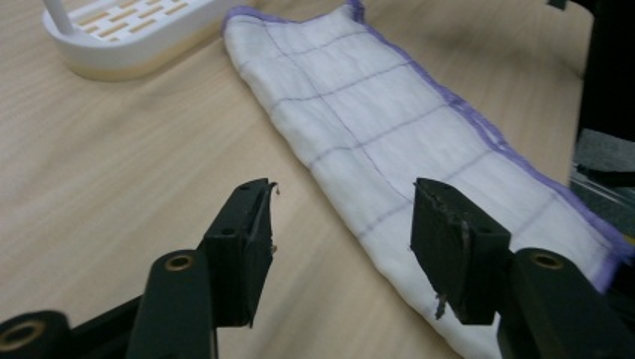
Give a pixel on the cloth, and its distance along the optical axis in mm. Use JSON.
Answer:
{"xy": [390, 127], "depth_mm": 219}

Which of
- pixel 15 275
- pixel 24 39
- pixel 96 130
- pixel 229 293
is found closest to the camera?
pixel 229 293

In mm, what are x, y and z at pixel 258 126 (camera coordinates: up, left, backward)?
(33, 37, -202)

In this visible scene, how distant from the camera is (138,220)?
0.15 metres

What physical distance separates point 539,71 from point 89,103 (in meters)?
0.35

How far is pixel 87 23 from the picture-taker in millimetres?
213

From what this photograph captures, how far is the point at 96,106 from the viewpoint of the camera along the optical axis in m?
0.19

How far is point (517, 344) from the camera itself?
63 millimetres

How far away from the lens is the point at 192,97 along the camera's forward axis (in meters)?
0.21

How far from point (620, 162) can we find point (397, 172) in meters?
1.50

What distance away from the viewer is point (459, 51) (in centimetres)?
29.0

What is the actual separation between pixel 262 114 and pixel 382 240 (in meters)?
0.11

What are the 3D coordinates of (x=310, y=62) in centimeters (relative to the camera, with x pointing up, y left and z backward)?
(8.9, 0.5, -24.5)

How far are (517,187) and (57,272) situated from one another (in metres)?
0.25

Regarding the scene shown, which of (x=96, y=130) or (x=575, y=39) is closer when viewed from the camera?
(x=96, y=130)

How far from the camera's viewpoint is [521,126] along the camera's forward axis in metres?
0.24

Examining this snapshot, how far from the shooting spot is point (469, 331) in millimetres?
140

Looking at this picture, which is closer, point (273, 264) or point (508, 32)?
point (273, 264)
